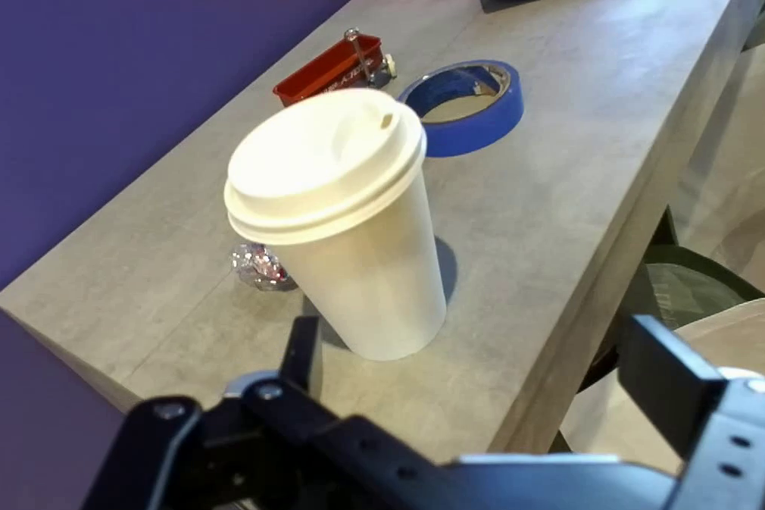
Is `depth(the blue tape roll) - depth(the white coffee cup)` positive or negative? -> positive
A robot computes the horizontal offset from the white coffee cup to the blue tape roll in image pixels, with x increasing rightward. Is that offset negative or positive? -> positive
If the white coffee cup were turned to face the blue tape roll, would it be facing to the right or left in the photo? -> right
